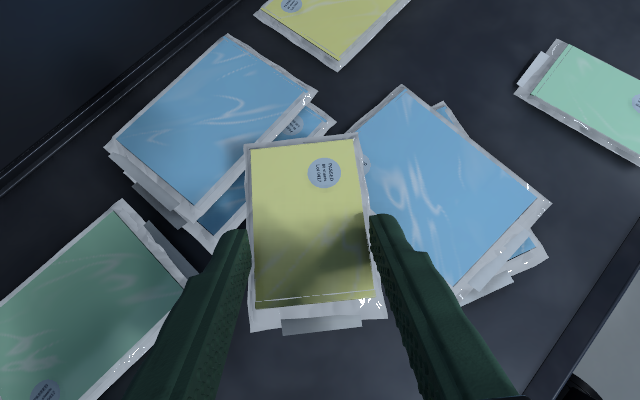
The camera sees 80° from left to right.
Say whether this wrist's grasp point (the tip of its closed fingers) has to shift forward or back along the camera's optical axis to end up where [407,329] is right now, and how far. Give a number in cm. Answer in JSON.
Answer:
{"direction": "back", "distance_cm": 6.4}

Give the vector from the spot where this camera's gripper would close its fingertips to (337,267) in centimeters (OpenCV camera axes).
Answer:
(1.2, 1.2, -0.4)

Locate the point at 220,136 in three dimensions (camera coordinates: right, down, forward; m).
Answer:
(-0.062, -0.039, 0.235)

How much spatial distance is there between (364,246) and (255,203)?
2.11 inches

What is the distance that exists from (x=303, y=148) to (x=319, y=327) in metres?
0.083

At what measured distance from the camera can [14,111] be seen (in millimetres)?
225

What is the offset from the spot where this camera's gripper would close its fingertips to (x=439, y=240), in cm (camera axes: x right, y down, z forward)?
(6.9, 0.5, 3.8)

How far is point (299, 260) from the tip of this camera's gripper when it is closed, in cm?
1.0

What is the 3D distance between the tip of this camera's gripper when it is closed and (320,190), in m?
0.024

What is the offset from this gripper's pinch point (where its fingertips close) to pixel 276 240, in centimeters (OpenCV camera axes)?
(-1.5, 0.1, 0.1)

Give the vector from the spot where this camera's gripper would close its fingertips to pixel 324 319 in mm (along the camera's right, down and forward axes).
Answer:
(6, 33, -8)

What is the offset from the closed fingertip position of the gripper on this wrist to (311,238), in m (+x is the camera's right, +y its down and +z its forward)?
(0.001, 0.000, 0.001)

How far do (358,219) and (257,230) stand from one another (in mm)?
46

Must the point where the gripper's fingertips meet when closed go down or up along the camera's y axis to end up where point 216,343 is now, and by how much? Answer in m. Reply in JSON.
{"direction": "down", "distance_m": 0.022}

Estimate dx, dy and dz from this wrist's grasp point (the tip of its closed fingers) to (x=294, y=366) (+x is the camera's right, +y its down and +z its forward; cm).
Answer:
(-0.9, 7.1, 3.4)

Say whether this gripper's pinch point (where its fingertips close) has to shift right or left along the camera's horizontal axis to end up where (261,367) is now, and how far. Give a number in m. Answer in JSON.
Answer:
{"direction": "left", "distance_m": 0.027}

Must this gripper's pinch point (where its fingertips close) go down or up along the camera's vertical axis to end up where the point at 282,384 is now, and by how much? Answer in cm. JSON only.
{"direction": "down", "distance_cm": 8.0}

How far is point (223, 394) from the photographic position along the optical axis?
0.651ft

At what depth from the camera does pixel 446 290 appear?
10.6cm

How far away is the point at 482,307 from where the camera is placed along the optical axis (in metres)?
0.207
